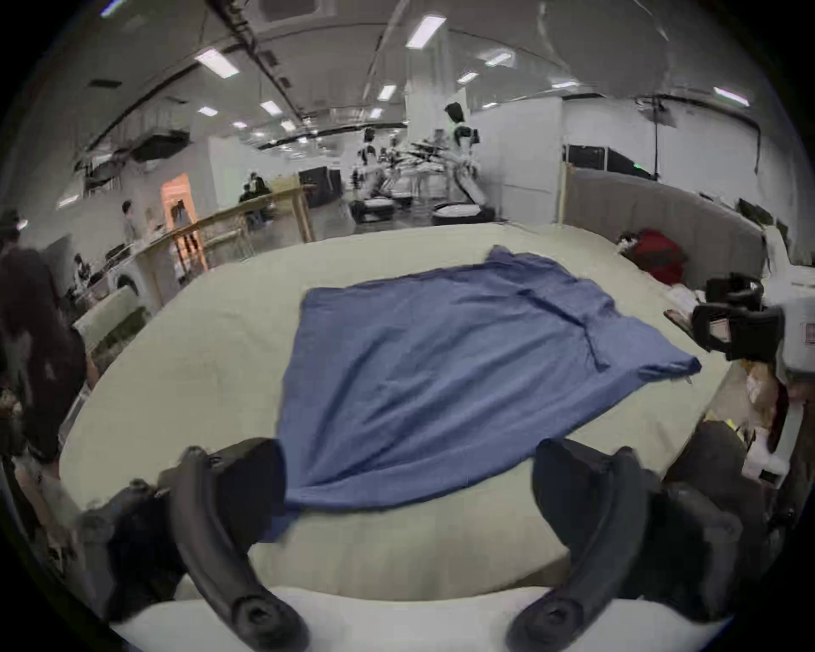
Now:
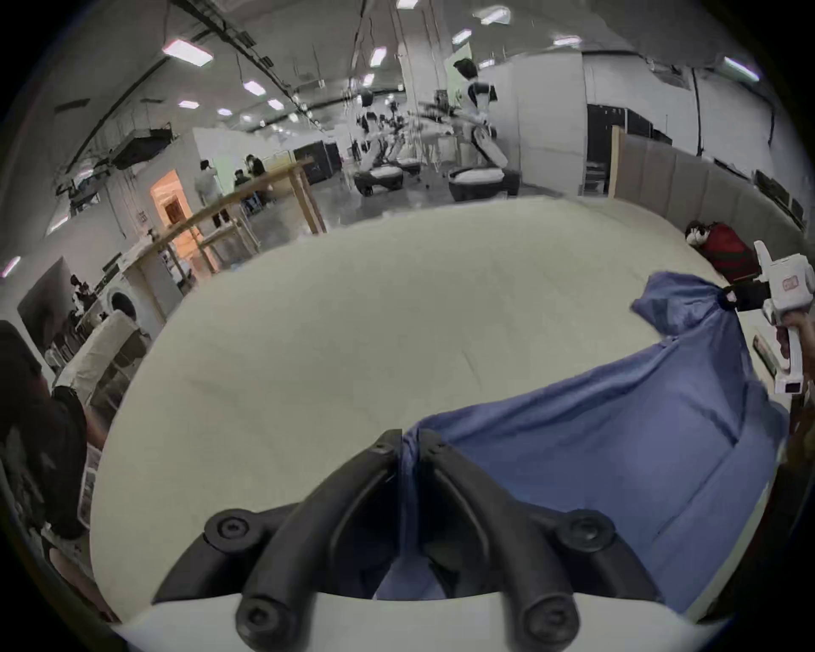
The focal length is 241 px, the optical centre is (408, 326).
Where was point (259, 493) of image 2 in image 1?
[235, 355]
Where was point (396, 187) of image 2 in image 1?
[386, 218]
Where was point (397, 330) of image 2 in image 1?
[338, 288]
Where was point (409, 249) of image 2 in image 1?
[364, 253]
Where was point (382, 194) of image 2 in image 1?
[373, 222]
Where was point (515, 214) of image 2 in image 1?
[455, 234]
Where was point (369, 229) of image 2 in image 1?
[343, 241]
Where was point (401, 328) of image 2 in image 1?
[341, 287]
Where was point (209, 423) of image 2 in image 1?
[212, 333]
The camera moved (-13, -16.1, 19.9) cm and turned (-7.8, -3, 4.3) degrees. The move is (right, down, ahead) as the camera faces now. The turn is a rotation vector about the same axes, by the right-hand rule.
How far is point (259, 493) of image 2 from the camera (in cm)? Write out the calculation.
Same point in image 1: (235, 355)
Lens distortion: too large to triangulate
Estimated depth ≈ 19.3 cm
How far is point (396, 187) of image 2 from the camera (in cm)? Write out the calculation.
Same point in image 1: (386, 218)
Lens distortion: too large to triangulate
Estimated depth ≈ 317.0 cm
